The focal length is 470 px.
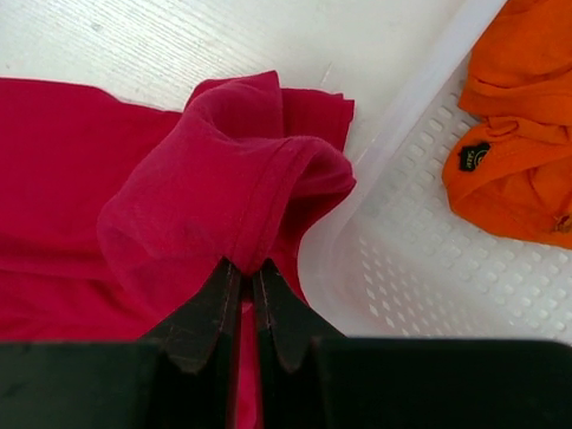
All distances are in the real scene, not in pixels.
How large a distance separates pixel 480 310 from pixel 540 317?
43 millimetres

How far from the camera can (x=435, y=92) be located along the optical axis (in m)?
0.194

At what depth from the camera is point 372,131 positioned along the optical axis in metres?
0.300

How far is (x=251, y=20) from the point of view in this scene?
0.278 metres

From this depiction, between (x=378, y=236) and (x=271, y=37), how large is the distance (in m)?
0.145

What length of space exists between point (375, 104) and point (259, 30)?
86 mm

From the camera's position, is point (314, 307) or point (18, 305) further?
point (18, 305)

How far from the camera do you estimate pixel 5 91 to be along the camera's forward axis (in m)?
0.269

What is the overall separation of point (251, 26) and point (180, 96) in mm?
61

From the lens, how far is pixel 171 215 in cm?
16.3

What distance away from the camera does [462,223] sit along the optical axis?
1.033 ft

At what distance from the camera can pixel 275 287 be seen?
0.111m

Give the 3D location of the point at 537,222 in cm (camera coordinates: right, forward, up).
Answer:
(15.5, 30.1, -0.5)

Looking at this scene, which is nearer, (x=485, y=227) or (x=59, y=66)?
(x=59, y=66)

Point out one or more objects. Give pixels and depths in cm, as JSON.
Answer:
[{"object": "small black label", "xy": [474, 156], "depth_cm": 27.9}, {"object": "white lattice basket", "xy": [404, 261], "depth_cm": 32.0}, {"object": "orange t-shirt", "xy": [546, 85], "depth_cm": 26.1}]

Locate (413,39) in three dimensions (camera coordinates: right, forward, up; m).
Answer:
(0.078, 0.290, 0.108)

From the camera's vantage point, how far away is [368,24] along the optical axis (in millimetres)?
285

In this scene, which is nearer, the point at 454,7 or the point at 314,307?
the point at 314,307
